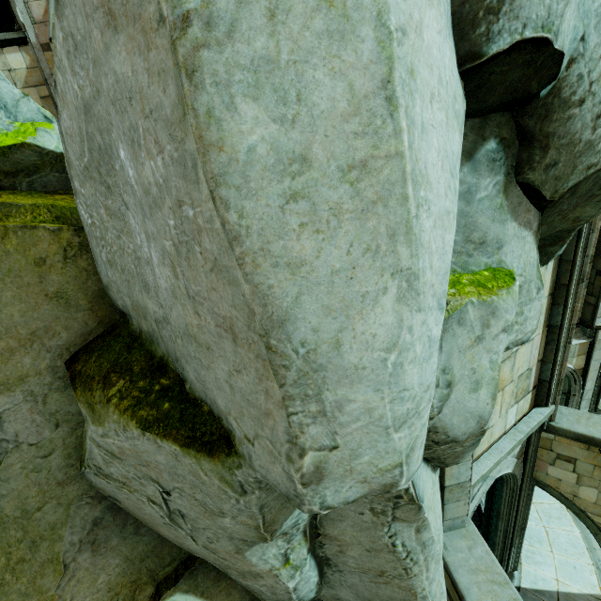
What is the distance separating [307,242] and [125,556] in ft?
14.2

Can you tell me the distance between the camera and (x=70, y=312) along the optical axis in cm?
326

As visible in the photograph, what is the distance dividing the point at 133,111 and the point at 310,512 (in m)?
2.33

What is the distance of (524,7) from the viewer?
161 cm

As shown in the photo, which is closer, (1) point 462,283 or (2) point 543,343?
(1) point 462,283

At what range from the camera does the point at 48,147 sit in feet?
15.4

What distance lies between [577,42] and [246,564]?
17.2ft

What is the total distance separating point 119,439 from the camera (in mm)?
2568

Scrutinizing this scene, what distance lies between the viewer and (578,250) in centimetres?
571

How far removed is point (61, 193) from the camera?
4480 millimetres

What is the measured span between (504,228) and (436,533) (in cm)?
316

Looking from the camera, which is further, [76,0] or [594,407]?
[594,407]

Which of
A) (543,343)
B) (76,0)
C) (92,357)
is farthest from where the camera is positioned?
(543,343)

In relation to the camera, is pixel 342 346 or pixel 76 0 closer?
pixel 342 346

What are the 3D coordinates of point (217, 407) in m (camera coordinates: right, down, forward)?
(-0.63, 0.81, 2.29)

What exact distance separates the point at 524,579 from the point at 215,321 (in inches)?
564

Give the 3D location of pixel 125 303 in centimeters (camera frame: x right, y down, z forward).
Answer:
(-175, 3, 301)

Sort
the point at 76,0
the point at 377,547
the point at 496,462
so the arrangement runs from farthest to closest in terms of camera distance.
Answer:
the point at 496,462, the point at 377,547, the point at 76,0

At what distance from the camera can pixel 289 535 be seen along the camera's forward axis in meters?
3.06

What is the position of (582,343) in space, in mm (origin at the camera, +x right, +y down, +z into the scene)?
(10777, 1632, 11477)

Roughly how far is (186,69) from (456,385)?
252 cm

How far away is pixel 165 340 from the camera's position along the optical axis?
8.84 feet

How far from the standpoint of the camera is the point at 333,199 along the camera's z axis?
1287 mm
